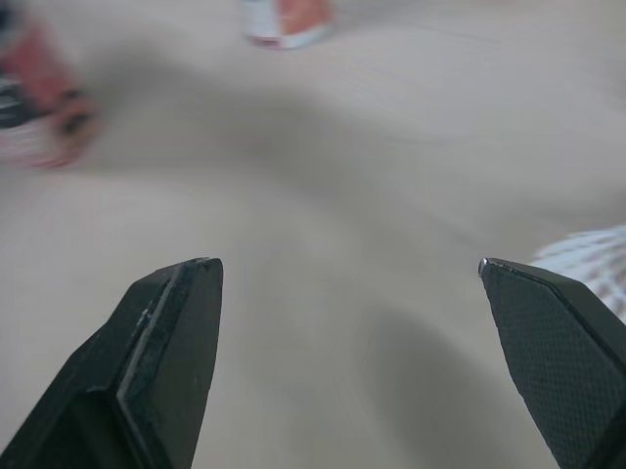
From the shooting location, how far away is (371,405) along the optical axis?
10.6cm

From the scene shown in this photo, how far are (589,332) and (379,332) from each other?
0.067 m

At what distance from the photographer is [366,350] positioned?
0.392 feet

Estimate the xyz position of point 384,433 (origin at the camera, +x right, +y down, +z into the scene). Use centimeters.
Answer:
(1.8, 5.1, 9.9)

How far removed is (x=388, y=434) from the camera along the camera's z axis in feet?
0.322

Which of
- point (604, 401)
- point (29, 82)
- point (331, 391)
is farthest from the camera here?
point (29, 82)

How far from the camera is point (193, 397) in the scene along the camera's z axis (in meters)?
0.070

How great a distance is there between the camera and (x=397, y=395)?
0.350 ft

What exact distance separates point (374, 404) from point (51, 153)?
0.218 metres

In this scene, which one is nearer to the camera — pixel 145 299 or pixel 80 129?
pixel 145 299

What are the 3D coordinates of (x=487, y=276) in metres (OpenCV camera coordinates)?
(0.044, 0.011, 0.098)

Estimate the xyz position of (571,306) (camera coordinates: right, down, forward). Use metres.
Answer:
(0.047, 0.013, 0.069)

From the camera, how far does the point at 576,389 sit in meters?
0.065

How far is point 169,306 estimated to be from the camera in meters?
0.068

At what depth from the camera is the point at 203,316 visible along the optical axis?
81 mm

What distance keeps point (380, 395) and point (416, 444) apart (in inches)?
0.66

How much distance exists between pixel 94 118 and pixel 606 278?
0.907 ft

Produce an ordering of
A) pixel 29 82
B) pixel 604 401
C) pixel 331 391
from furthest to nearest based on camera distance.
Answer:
pixel 29 82, pixel 331 391, pixel 604 401

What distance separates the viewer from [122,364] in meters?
0.056

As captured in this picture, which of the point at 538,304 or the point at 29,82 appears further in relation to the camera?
the point at 29,82

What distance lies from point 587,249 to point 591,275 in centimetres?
1.1
